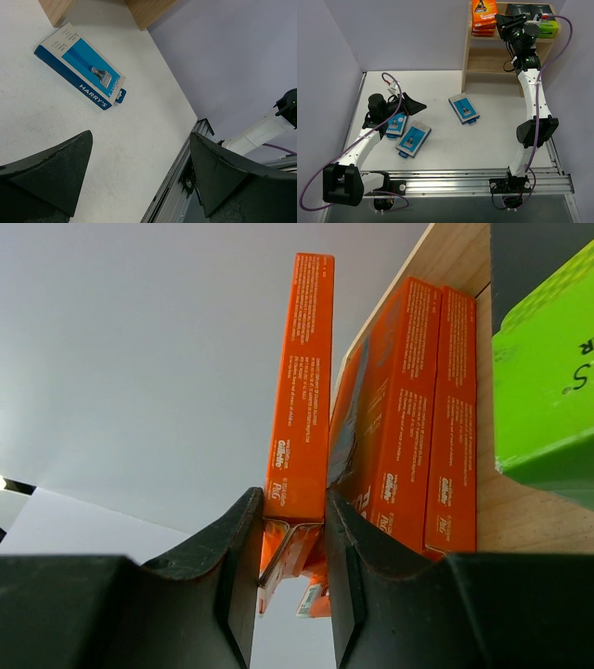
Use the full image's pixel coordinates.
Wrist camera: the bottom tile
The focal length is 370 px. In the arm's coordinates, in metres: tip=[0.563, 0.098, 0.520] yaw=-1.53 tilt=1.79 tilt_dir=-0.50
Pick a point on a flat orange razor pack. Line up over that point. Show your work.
Flat orange razor pack: pixel (298, 391)
Spot straight below the gripper: (417, 542)
Gap right in the picture ≈ 0.036 m (as if seen from straight overhead; perspective puts the point's pixel left of the landing spot)
Gap up in the picture ≈ 0.020 m
Picture right, in the arm's axes = (cos(yaw), sin(yaw)) = (cos(-1.53), sin(-1.53)) = (0.041, -0.999)
Picture up, in the arm's axes = (-sin(yaw), cos(yaw)) = (0.999, 0.041)
Move = gap right * picture right + gap up * picture up = 0.036 * (0.041, -0.999) + 0.020 * (0.999, 0.041) = (0.021, -0.035) m
New position = tip + move = (0.563, 0.098) + (0.021, -0.035) = (0.584, 0.063) m
Distance to move = sqrt(0.021^2 + (-0.035)^2) = 0.041 m
Lined up already (within 0.02 m)? 0.041 >= 0.02, so no
